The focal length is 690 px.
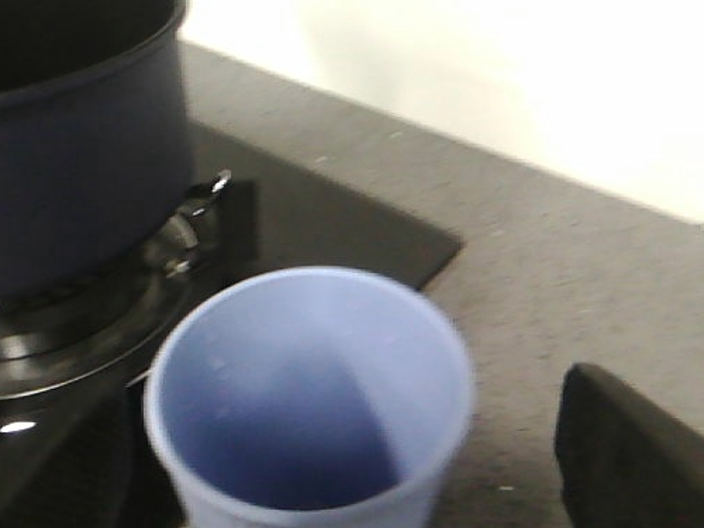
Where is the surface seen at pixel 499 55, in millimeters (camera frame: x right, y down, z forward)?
(93, -132, 433)

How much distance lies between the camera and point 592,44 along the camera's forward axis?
1.308 feet

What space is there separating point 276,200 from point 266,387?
8.44 inches

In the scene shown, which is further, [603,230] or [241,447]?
[603,230]

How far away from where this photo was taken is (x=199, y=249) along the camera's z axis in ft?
1.156

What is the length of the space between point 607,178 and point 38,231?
1.088 feet

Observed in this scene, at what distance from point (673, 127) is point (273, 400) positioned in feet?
0.966

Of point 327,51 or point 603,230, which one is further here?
point 327,51

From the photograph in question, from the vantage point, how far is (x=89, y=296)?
30.6cm

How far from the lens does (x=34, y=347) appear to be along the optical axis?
0.300 metres

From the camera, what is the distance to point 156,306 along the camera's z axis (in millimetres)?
335

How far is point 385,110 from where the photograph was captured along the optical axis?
51.6cm

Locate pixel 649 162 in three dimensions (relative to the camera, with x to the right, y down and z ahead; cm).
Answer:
(17.7, -6.1, 41.1)

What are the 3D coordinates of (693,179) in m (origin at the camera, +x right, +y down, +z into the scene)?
(0.198, -0.049, 0.401)

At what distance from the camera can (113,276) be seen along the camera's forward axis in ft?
1.024

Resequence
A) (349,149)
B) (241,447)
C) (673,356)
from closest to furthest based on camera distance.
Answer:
1. (241,447)
2. (673,356)
3. (349,149)

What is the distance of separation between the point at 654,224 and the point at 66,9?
344 millimetres

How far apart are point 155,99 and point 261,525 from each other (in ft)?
0.549

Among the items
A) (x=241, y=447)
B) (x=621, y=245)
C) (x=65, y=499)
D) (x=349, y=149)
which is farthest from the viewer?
(x=349, y=149)

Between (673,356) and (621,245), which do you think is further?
(621,245)

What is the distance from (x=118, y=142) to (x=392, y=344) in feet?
0.407

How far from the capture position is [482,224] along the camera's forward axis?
0.410 meters

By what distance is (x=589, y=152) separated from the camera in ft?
1.413
